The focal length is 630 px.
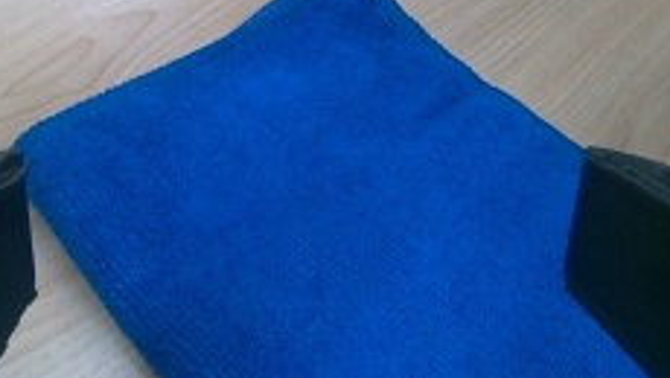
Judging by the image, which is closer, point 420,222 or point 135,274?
point 135,274

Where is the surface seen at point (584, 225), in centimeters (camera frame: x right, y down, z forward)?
(3.5, 0.5, 9.8)

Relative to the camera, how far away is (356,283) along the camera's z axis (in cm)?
17.8

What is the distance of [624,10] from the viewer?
0.275 metres

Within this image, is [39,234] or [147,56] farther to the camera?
[147,56]

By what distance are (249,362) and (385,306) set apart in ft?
0.133

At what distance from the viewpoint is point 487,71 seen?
0.784 ft

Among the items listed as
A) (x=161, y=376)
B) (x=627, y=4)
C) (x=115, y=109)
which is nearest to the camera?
(x=161, y=376)

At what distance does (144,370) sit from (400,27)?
0.472ft

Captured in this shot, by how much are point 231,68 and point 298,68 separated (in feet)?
0.075

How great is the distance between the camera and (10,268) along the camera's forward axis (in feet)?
0.266

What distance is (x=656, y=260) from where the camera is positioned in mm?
87

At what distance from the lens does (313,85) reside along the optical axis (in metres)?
0.209

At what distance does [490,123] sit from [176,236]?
112 millimetres

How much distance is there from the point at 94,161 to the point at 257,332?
2.45 inches

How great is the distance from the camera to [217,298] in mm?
164

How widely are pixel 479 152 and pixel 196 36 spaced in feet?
0.338

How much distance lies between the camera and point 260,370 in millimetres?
159

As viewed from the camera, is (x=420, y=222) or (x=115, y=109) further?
(x=420, y=222)

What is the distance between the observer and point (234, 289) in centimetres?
16.7

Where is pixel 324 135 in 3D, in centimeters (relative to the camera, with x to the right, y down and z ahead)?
(-0.4, -1.7, 20.1)

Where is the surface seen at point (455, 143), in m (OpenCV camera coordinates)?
(0.038, -0.015, 0.211)

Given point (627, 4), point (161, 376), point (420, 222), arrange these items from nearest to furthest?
point (161, 376)
point (420, 222)
point (627, 4)
